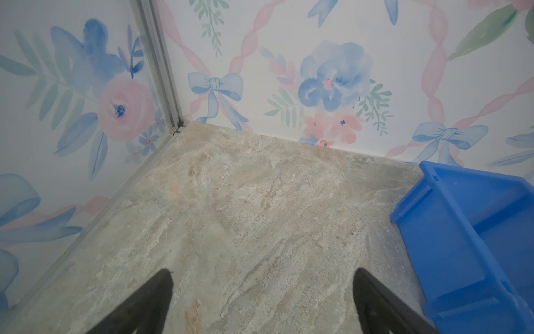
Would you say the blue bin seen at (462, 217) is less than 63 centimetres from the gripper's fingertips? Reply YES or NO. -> YES.
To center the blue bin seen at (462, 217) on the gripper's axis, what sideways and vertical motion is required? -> Right: 24.8 centimetres, down: 6.5 centimetres.
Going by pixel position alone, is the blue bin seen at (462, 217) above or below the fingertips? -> Above.
